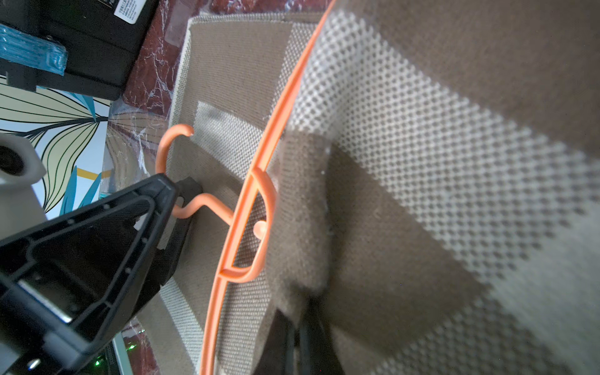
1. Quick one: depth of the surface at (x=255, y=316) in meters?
The surface at (x=255, y=316) is at a depth of 0.122 m.
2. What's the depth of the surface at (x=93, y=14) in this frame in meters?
Seen from the camera, the surface at (x=93, y=14) lies at a depth of 0.242 m.
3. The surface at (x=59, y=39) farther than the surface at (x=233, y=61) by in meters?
The surface at (x=59, y=39) is farther from the camera than the surface at (x=233, y=61) by 0.117 m.
